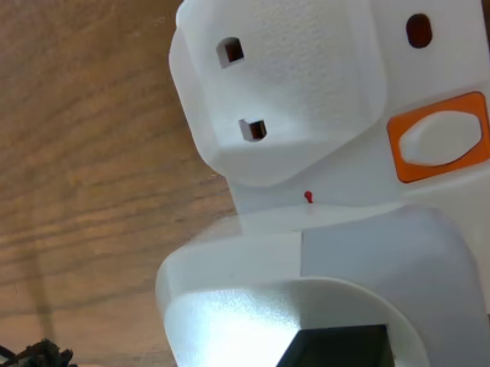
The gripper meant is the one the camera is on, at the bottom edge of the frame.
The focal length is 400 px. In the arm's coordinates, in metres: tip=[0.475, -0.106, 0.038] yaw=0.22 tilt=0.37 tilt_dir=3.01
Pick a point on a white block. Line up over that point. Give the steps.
White block: at (280, 91)
Where the gripper would land: (244, 364)
Offset right in the picture ≈ 0.003 m
Offset up in the picture ≈ 0.062 m
Picture right, in the arm's axes = (cos(yaw), sin(yaw)) = (cos(0.22), sin(0.22)) = (0.976, 0.218)
Picture up, in the arm's axes = (-sin(yaw), cos(yaw)) = (-0.218, 0.976)
Move = offset right × picture right + offset up × picture up = 0.003 × (0.976, 0.218) + 0.062 × (-0.218, 0.976) = (-0.011, 0.061) m
New position = tip + move = (0.475, -0.106) + (-0.011, 0.061) = (0.464, -0.045) m
Distance to move = √((-0.011)² + 0.061²) = 0.062 m
Lined up to begin with (within 0.02 m)? 0.062 ≥ 0.02, so no
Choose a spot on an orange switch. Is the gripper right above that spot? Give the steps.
Orange switch: at (444, 137)
Where the gripper would land: (244, 364)
Offset right in the picture ≈ 0.038 m
Offset up in the picture ≈ 0.053 m
Picture right, in the arm's axes = (cos(yaw), sin(yaw)) = (cos(0.22), sin(0.22)) = (0.976, 0.218)
Picture up, in the arm's axes = (-sin(yaw), cos(yaw)) = (-0.218, 0.976)
Move = offset right × picture right + offset up × picture up = 0.038 × (0.976, 0.218) + 0.053 × (-0.218, 0.976) = (0.026, 0.060) m
New position = tip + move = (0.475, -0.106) + (0.026, 0.060) = (0.501, -0.046) m
Distance to move = √(0.026² + 0.060²) = 0.065 m
Lined up (within 0.02 m)? 0.065 ≥ 0.02, so no
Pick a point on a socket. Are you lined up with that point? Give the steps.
Socket: at (445, 61)
Where the gripper would land: (244, 364)
Offset right in the picture ≈ 0.037 m
Offset up in the picture ≈ 0.068 m
Picture right, in the arm's axes = (cos(yaw), sin(yaw)) = (cos(0.22), sin(0.22)) = (0.976, 0.218)
Picture up, in the arm's axes = (-sin(yaw), cos(yaw)) = (-0.218, 0.976)
Move = offset right × picture right + offset up × picture up = 0.037 × (0.976, 0.218) + 0.068 × (-0.218, 0.976) = (0.021, 0.074) m
New position = tip + move = (0.475, -0.106) + (0.021, 0.074) = (0.496, -0.032) m
Distance to move = √(0.021² + 0.074²) = 0.077 m
Lined up (within 0.02 m)? 0.077 ≥ 0.02, so no
